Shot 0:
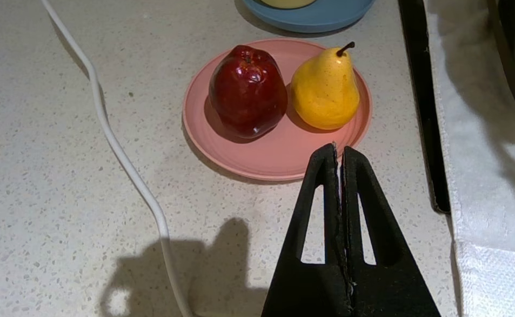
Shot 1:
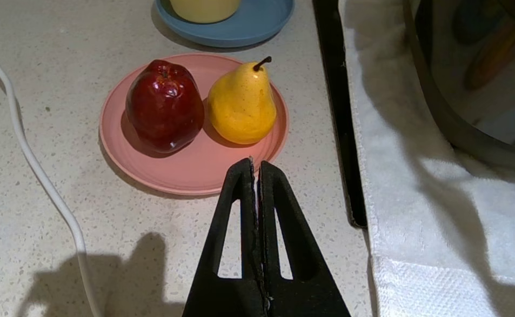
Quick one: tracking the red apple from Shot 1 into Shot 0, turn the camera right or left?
right
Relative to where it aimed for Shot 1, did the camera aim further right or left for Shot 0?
left
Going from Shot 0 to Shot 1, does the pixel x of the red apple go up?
no
